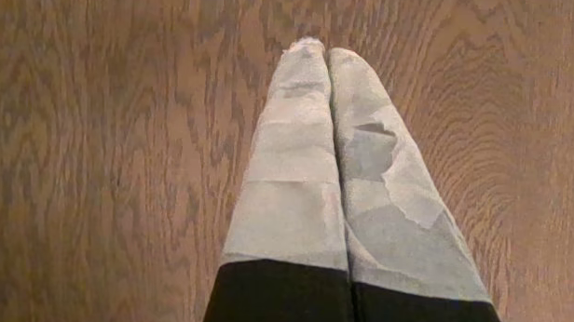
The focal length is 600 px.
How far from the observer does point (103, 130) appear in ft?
1.976

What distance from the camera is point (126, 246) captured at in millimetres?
614

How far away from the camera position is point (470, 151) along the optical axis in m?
0.628

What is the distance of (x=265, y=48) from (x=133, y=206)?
0.209 m

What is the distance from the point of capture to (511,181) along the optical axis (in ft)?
2.079

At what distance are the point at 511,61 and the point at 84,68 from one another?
0.442 meters

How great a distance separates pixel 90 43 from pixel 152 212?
18.4 centimetres

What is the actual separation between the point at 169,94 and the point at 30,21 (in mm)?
160

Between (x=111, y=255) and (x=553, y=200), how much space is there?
46.1 centimetres

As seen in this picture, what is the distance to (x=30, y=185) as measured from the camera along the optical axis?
602mm

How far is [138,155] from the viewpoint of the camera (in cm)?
60.7

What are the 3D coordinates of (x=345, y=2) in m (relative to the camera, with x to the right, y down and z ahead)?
(0.060, -0.164, 0.605)

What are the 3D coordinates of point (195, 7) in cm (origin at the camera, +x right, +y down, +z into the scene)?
(-9.5, -15.7, 59.7)

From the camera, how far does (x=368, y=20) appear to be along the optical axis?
608 millimetres

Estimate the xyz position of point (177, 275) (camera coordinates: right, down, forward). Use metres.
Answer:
(-0.112, 0.116, 0.620)

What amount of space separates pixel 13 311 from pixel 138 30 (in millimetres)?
312

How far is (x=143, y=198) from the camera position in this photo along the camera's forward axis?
61.1 cm

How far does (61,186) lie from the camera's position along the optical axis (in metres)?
0.604
